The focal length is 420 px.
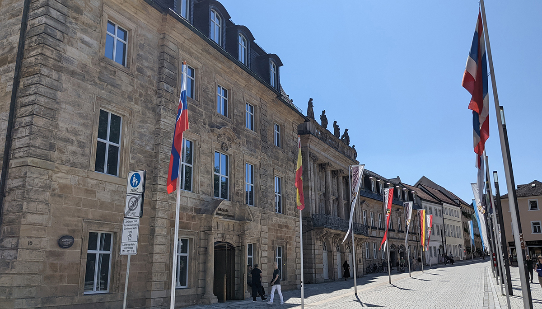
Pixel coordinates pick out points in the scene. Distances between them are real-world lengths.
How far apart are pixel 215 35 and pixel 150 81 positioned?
560cm

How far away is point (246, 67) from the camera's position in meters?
21.6

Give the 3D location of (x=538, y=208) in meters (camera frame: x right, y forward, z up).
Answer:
(39.54, 61.31, -8.04)

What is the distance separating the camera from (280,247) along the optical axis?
24.1 meters

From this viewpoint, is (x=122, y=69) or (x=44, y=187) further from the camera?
(x=122, y=69)

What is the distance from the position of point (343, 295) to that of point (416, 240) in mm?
46821

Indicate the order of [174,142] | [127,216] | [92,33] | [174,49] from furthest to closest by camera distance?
[174,49] > [92,33] > [174,142] > [127,216]

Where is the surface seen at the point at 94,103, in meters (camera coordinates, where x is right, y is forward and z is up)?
(-5.58, 13.14, 1.61)

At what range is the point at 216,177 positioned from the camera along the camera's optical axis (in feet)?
61.8

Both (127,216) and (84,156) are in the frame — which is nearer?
(127,216)

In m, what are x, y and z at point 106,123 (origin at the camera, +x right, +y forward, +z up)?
(-5.44, 13.70, 1.02)

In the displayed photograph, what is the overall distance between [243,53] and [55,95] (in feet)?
40.4

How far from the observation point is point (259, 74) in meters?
24.6

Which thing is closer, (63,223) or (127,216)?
(127,216)

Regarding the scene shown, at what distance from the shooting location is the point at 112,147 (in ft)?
45.2

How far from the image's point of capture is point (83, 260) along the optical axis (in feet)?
39.4

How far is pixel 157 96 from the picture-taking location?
15.9 m

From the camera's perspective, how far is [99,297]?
40.3 ft

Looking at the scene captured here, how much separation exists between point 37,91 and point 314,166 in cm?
2614

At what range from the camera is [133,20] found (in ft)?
50.2

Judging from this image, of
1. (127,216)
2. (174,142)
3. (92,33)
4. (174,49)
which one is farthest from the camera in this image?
(174,49)

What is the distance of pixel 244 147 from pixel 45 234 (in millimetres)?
11278

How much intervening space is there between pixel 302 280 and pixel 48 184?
7960 mm
